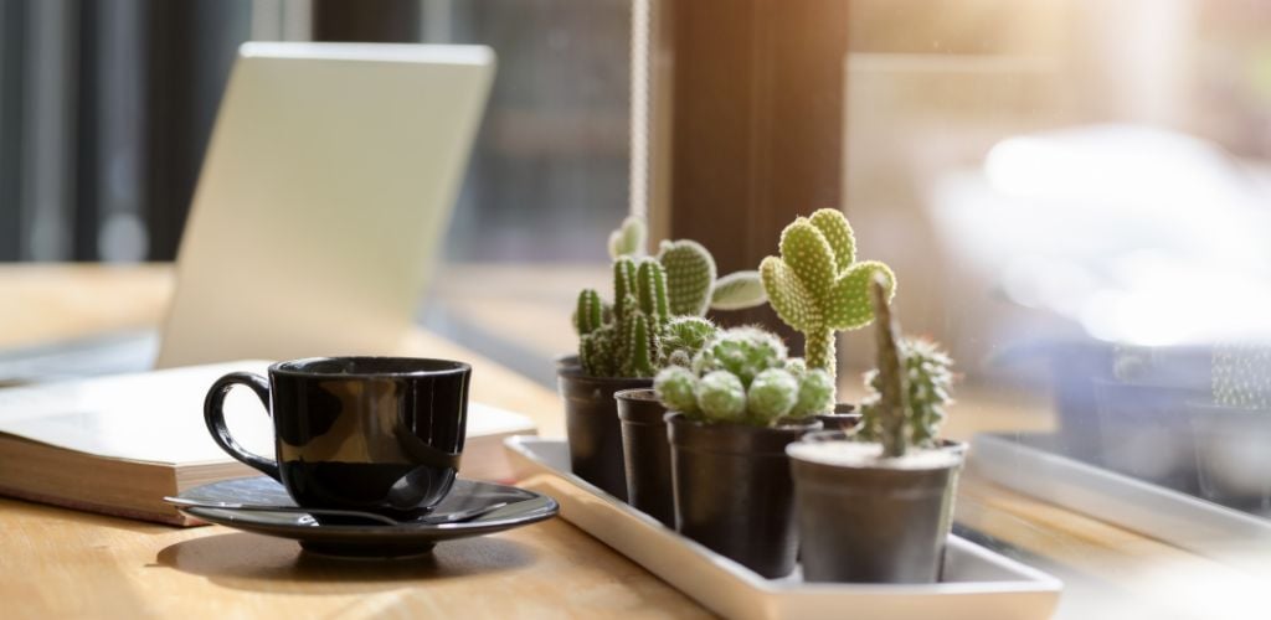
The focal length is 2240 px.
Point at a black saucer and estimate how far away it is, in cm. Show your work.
Position in the image: (369, 533)
Edges: (178, 507), (551, 515)
Size in pixels = sqrt((551 - 178)^2 + (515 - 507)^2) = 373 px
Actual size: about 14.7 cm
Depth = focal length * actual size / size in pixels = 2240 * 14.7 / 373 = 88.3 cm
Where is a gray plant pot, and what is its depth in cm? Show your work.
Position in the image: (874, 515)
Edges: (798, 513), (952, 517)
Size in pixels = sqrt((952 - 798)^2 + (517 - 513)^2) = 154 px
Actual size: about 5.2 cm
Depth = focal length * actual size / size in pixels = 2240 * 5.2 / 154 = 75.6 cm
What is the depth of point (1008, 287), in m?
0.992
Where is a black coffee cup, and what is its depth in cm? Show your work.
Position in the image: (356, 430)
Edges: (204, 416), (463, 438)
Size in pixels = sqrt((463 - 204)^2 + (438 - 416)^2) = 260 px
Actual size: about 10.2 cm
Depth = focal length * actual size / size in pixels = 2240 * 10.2 / 260 = 87.9 cm
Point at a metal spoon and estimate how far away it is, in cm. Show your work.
Position in the image: (340, 512)
Edges: (165, 500), (507, 505)
Size in pixels = sqrt((507 - 165)^2 + (505 - 500)^2) = 342 px
Actual size: about 13.7 cm
Depth = focal length * actual size / size in pixels = 2240 * 13.7 / 342 = 89.7 cm
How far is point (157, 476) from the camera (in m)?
0.959
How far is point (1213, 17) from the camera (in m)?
0.839
